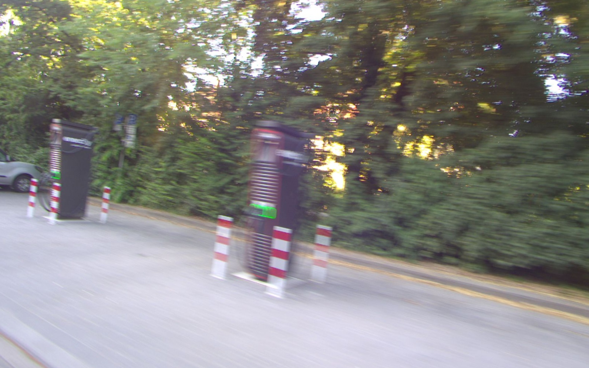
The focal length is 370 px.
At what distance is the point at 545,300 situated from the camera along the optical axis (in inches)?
241

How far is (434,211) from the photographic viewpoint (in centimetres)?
783

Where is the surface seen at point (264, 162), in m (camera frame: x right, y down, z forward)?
(-0.45, -0.31, 5.46)

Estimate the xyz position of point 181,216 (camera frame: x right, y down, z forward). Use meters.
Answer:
(-3.58, 1.00, 11.60)

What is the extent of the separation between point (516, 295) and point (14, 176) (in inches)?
638

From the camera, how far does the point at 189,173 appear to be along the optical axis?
38.5 feet

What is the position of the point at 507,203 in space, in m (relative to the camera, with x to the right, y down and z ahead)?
(4.15, 0.37, 7.05)

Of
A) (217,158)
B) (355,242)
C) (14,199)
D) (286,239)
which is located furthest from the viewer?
(14,199)

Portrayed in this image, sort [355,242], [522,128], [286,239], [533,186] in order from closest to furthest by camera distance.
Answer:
[286,239] < [533,186] < [522,128] < [355,242]

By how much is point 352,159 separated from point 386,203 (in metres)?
1.38

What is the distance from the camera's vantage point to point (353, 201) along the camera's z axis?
938cm

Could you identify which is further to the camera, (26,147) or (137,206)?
(26,147)

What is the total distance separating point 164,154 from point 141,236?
5013mm

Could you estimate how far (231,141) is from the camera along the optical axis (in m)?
10.9

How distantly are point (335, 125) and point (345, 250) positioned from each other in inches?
125

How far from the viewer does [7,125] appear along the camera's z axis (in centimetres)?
1960

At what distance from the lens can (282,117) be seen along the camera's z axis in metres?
9.98

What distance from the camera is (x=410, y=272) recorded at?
7.18 meters

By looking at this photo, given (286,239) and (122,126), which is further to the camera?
(122,126)

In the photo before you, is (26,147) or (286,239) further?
(26,147)

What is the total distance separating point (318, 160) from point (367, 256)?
3.11m

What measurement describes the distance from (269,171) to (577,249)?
583 cm

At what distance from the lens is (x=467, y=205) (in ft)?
24.4
